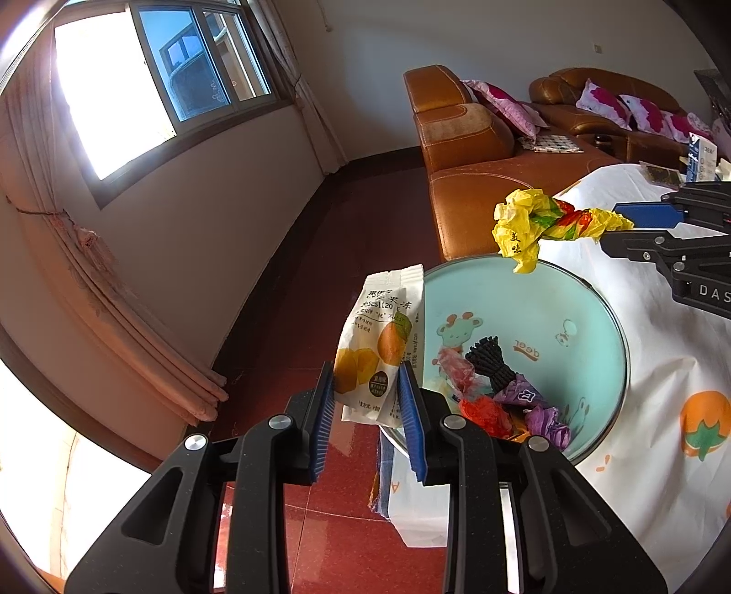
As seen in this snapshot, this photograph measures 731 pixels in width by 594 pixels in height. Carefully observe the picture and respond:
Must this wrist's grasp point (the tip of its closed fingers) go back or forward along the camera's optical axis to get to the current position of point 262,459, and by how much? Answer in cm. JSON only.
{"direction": "back", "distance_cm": 7.0}

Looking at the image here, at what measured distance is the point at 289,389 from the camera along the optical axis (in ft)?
3.248

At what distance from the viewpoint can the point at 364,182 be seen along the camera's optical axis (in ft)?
7.712

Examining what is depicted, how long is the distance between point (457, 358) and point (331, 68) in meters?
2.636

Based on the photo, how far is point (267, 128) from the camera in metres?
1.533

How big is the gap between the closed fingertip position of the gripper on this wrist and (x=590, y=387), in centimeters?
22.7

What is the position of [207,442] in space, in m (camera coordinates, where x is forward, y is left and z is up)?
(0.064, 0.045, -0.040)

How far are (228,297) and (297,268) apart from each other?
0.527m

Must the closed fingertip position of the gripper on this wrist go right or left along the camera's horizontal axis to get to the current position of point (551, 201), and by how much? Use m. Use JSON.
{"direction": "right", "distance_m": 0.119}

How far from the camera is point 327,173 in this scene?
92.37 inches

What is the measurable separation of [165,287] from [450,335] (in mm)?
983

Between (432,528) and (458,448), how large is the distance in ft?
1.202

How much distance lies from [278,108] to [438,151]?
137.6 centimetres

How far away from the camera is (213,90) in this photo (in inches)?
44.38

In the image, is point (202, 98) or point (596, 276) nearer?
point (596, 276)

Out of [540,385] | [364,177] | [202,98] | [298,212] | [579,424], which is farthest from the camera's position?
[364,177]

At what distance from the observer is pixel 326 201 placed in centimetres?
221.2

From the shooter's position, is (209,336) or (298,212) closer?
(209,336)

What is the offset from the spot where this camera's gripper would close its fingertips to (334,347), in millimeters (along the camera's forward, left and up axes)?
(961, 123, -151)

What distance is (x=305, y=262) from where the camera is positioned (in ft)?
5.390

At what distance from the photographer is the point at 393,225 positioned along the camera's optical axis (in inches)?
65.30

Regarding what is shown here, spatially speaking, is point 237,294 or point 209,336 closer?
point 209,336

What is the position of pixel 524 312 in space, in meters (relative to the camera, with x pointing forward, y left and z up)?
(0.288, -0.182, -0.014)

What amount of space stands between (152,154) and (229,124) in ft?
1.930

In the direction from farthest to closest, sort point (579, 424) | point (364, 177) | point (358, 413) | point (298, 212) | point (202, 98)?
1. point (364, 177)
2. point (298, 212)
3. point (202, 98)
4. point (579, 424)
5. point (358, 413)

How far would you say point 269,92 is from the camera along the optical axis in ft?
5.538

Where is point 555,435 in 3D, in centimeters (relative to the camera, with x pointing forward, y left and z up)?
(18.6, -16.7, -11.9)
